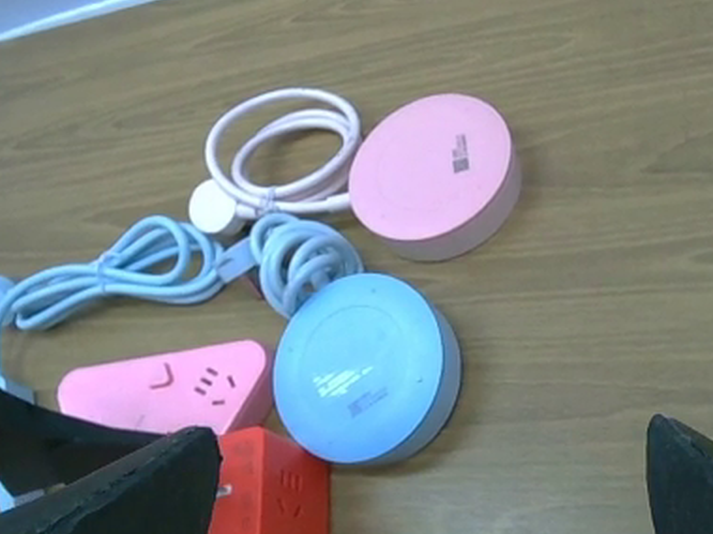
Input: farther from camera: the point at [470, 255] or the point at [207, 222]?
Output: The point at [207, 222]
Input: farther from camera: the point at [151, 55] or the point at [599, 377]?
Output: The point at [151, 55]
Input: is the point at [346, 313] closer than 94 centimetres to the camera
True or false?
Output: True
